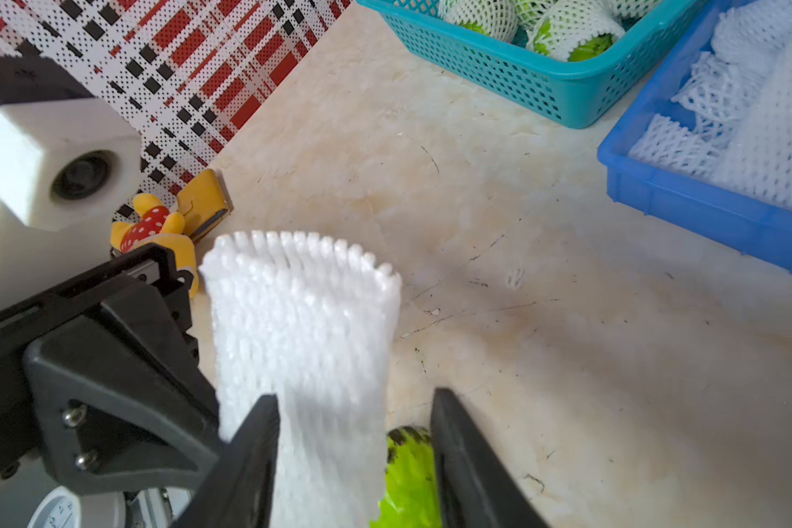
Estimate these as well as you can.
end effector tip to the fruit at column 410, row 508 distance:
15.9cm.
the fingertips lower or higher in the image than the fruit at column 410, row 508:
Higher.
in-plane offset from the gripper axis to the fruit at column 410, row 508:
Right 3.5cm, down 14.6cm.
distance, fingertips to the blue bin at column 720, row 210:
27.0cm.
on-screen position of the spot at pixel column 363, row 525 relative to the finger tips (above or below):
Below.
